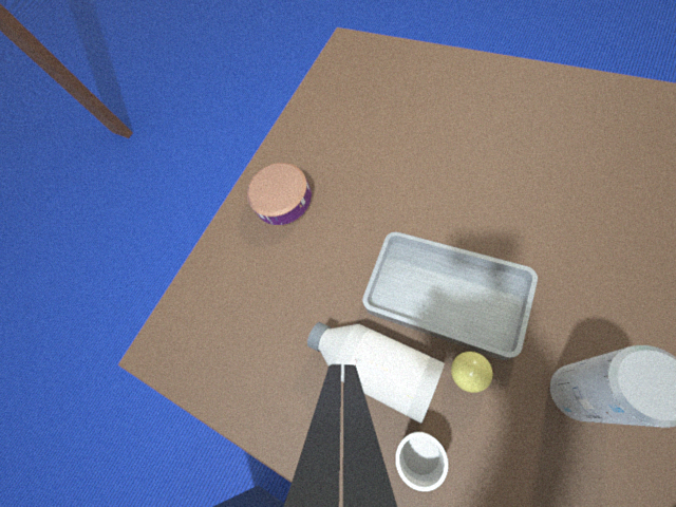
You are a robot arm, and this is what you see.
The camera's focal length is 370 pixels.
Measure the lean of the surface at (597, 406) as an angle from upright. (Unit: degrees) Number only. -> 0
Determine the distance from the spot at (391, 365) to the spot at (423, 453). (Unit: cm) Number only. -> 9.9
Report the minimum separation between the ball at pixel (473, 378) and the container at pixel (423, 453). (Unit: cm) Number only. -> 5.5
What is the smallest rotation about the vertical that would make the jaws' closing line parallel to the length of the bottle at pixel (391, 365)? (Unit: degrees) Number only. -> 26
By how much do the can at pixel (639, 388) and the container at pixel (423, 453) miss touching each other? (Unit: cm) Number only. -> 12.1
